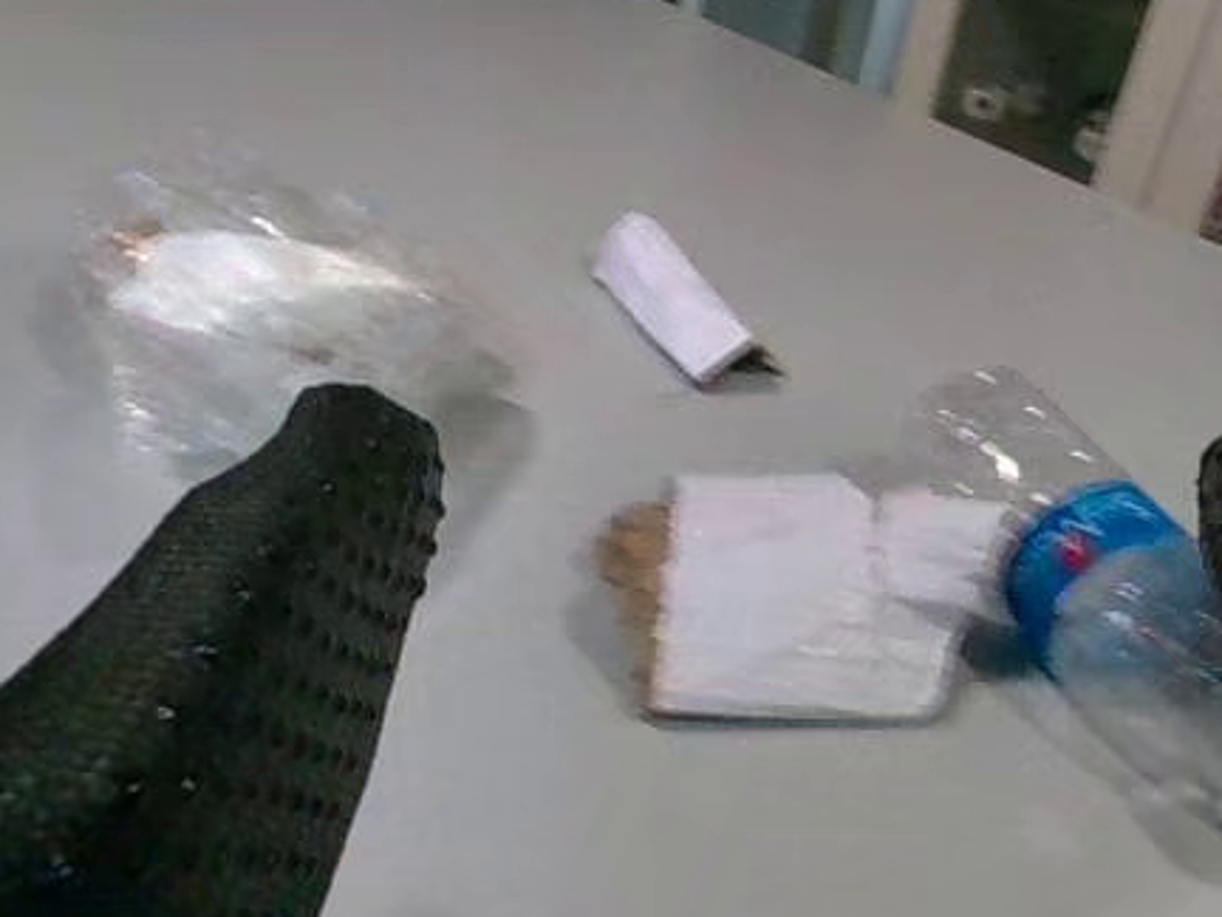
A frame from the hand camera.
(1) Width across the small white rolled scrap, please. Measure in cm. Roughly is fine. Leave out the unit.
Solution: 3
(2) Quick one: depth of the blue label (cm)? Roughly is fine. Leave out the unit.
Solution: 26
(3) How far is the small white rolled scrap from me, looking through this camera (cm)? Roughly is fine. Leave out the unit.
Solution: 43
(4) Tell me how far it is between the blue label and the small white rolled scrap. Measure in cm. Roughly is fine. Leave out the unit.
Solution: 21
